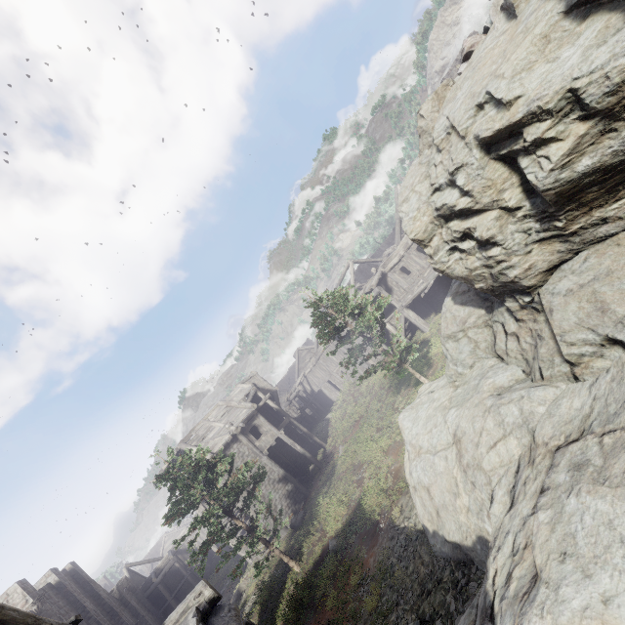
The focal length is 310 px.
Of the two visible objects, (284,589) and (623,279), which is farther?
(284,589)

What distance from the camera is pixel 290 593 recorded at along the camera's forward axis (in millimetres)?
14469

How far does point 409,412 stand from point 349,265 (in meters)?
23.7

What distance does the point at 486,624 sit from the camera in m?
4.29

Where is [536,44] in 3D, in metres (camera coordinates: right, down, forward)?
(3.19, -3.81, 4.44)

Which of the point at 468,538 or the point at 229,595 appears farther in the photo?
the point at 229,595

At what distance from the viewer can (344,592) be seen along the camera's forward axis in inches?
416

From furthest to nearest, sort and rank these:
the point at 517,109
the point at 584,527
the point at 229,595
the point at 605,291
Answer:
the point at 229,595 → the point at 605,291 → the point at 517,109 → the point at 584,527

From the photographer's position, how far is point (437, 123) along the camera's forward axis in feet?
22.4

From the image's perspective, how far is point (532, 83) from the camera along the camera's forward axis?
4418 mm

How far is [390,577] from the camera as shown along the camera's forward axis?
9.01 meters

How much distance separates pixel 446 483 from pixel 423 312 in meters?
19.1

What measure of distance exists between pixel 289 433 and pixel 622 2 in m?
31.4

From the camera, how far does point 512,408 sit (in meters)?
6.29

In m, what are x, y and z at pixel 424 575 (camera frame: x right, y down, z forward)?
(2.83, 6.67, 7.92)

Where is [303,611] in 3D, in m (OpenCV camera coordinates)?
(-0.36, 11.65, 12.16)

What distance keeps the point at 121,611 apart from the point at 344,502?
80.0ft

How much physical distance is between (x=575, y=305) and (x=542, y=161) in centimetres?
253

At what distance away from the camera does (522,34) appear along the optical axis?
4.70m

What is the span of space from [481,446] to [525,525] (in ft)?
7.00

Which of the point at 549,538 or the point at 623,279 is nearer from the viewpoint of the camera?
the point at 549,538

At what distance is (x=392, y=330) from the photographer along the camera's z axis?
25.7 m

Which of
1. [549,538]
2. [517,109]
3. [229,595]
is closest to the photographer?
[549,538]
